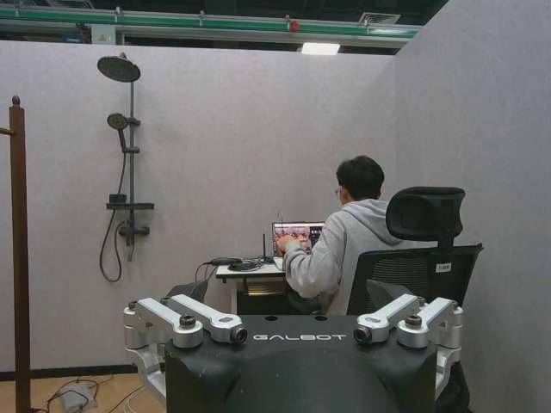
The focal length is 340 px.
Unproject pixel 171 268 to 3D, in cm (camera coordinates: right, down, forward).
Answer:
(-66.8, 39.5, 225.5)

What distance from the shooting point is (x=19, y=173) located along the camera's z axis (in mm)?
1361

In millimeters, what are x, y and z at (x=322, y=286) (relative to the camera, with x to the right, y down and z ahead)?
(176, 272, 1178)

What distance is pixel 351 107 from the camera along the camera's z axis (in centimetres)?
239.3

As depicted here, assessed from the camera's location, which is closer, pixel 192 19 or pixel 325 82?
pixel 325 82

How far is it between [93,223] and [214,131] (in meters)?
1.004

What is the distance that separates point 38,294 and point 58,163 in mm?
858

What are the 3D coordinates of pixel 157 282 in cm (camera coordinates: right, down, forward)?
(-75.7, 49.1, 224.5)

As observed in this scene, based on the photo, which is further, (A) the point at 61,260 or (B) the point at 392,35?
(B) the point at 392,35

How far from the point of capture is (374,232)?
1.221m

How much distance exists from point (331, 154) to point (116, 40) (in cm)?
287.8

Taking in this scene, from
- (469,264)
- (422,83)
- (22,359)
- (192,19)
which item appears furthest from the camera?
(192,19)

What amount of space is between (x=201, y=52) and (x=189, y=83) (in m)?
0.228

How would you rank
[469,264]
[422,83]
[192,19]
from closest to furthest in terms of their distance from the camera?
1. [469,264]
2. [422,83]
3. [192,19]

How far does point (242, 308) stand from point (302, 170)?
1001 mm

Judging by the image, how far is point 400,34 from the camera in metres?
4.152

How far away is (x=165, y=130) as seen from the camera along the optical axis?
7.408 feet

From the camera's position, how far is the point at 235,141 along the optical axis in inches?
90.78

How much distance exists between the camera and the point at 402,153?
7.644 ft

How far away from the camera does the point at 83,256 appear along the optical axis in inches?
86.48

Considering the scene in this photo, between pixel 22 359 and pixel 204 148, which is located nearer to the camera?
pixel 22 359

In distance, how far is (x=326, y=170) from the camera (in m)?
2.371

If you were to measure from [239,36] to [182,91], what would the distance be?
2.059 m
